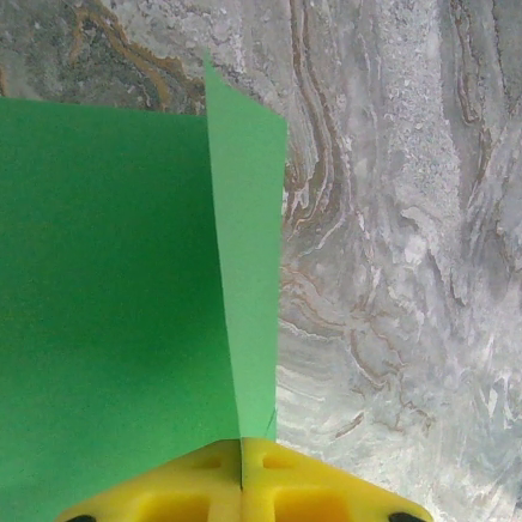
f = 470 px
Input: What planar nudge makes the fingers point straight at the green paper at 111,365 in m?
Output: Left by 0.030 metres, then up by 0.006 metres.
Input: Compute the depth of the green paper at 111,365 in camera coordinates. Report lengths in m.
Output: Approximately 0.113 metres.
